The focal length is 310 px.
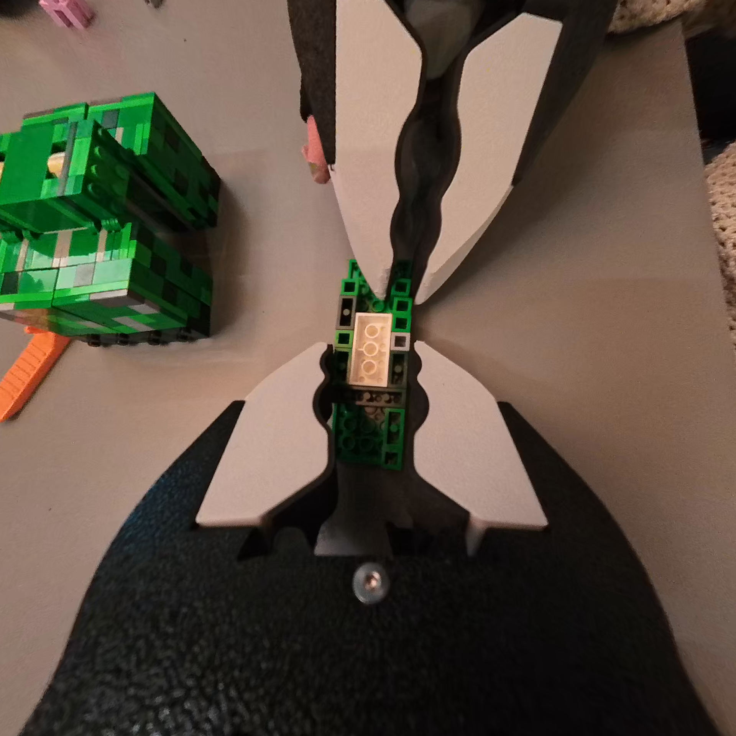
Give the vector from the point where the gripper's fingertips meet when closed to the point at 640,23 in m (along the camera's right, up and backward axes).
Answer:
(0.143, 0.173, -0.019)

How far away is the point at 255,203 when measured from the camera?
17.5cm

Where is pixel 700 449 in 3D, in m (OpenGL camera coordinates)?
(0.133, -0.033, -0.123)

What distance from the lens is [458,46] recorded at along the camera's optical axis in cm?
10.9

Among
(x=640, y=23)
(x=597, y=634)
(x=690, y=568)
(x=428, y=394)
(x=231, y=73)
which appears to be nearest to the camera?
(x=597, y=634)

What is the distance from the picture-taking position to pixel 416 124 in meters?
0.171

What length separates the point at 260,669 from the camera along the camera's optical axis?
0.041 metres

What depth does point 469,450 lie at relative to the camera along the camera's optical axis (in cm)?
7.8

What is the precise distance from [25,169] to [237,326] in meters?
0.090

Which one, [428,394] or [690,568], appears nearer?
[428,394]

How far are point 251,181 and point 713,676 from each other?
0.296 meters

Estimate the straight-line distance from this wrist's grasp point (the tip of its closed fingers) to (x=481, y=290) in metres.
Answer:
0.061

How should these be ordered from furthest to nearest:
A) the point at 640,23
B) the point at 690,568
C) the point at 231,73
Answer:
the point at 231,73 > the point at 640,23 > the point at 690,568

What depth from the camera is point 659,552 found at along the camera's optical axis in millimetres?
118

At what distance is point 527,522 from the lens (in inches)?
2.45

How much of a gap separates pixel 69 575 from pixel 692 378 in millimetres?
292

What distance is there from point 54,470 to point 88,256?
115mm

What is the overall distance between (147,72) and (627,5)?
0.291 meters

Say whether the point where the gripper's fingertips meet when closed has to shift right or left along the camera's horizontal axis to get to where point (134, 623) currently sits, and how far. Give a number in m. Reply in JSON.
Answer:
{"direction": "left", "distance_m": 0.037}

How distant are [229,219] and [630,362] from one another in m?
0.213

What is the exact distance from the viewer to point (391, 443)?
13.1cm

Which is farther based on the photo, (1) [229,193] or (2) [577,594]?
(1) [229,193]

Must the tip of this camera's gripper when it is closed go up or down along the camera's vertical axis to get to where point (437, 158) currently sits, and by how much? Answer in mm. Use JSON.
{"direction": "up", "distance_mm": 103}

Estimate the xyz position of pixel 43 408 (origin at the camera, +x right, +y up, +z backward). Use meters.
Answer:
(-0.174, -0.022, -0.166)

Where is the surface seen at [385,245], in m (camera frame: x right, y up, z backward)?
(0.007, 0.048, -0.120)

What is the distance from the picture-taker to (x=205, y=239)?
0.175 m

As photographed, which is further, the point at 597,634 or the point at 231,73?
the point at 231,73
